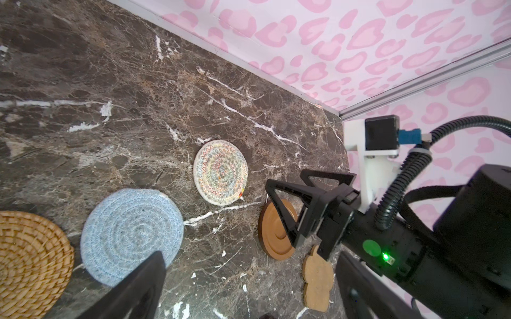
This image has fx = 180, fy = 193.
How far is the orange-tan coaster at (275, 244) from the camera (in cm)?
33.6
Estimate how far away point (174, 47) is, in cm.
30.6
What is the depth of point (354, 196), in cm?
19.2
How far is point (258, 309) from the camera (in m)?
0.304
